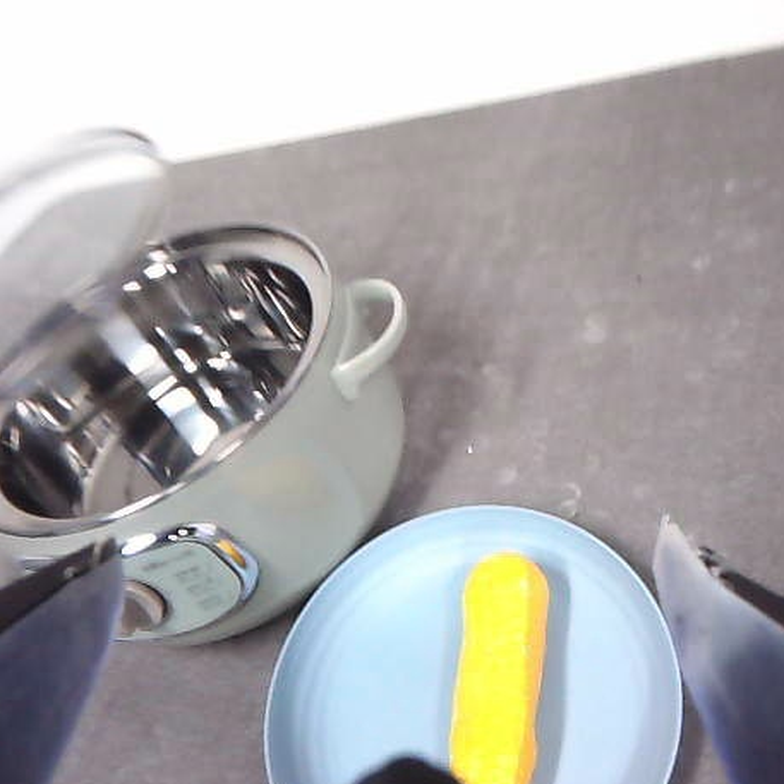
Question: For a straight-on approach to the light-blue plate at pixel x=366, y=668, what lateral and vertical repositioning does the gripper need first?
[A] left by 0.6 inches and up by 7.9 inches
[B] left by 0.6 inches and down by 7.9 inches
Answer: B

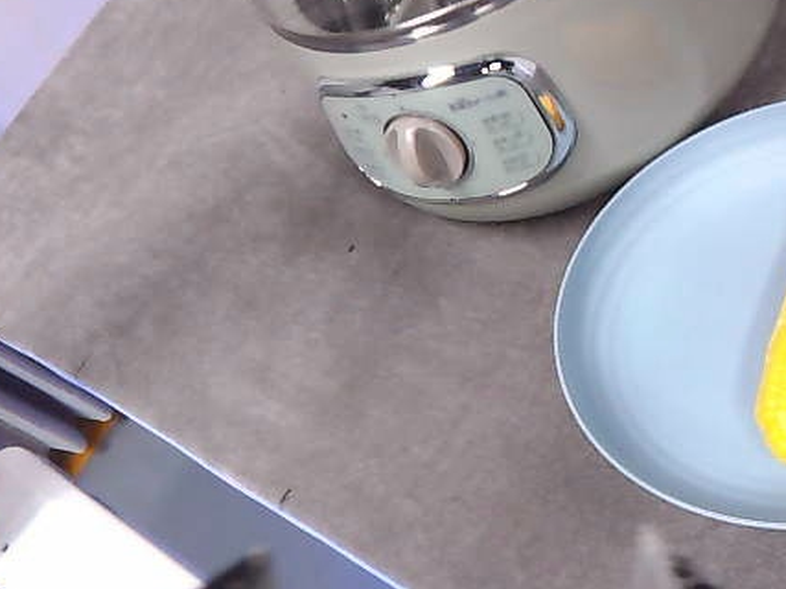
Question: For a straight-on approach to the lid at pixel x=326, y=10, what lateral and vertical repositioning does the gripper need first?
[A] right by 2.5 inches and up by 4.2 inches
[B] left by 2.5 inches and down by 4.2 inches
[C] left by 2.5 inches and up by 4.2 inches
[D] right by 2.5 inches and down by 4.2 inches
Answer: C

